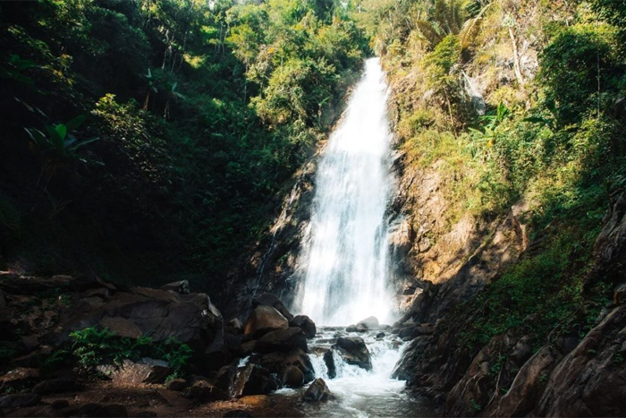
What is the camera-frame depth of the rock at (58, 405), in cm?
525.4
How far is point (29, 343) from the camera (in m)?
6.86
